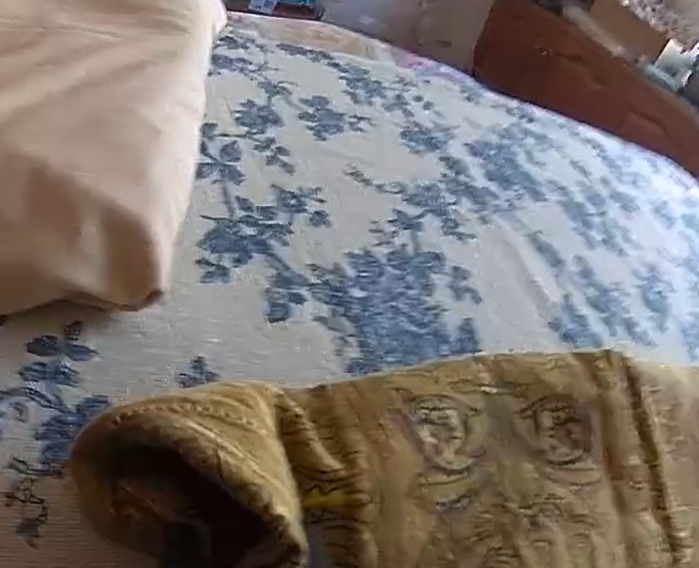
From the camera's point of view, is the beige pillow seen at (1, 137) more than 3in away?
yes
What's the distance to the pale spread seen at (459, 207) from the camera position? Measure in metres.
It's roughly 0.268m from the lens.
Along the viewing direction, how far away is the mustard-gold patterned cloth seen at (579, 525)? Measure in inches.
I'd estimate 5.5in.
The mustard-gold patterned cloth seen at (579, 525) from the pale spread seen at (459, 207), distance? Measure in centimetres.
I get 15.9cm.
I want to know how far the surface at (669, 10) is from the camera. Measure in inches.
Estimated at 67.4in.
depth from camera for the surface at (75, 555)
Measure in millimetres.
About 104mm from the camera.
